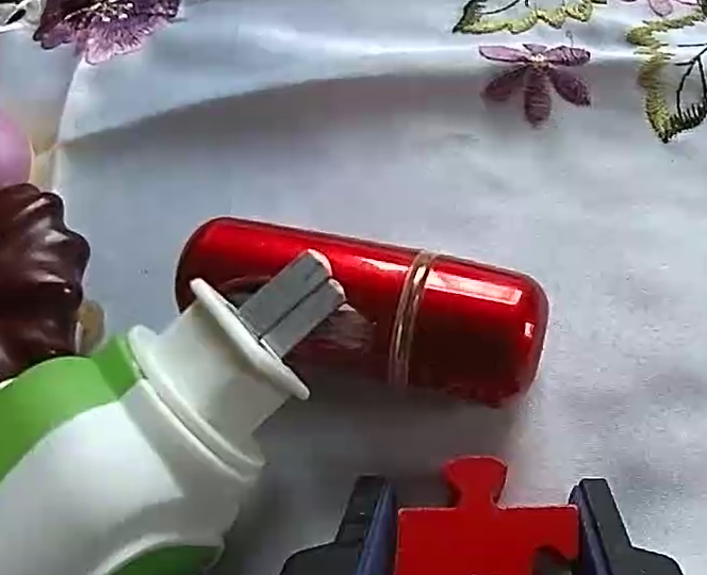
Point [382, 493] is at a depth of 109 millimetres.
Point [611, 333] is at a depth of 127 millimetres.
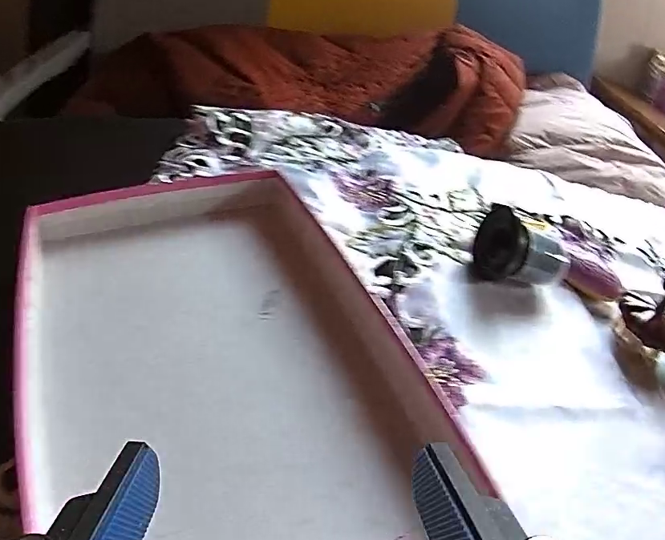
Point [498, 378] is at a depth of 287 millimetres.
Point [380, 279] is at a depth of 349 millimetres.
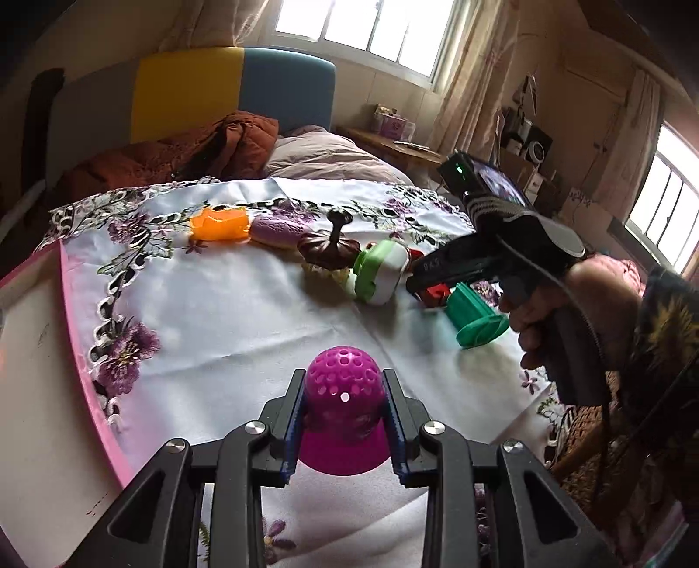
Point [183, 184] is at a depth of 365 millimetres.
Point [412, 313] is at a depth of 258 millimetres.
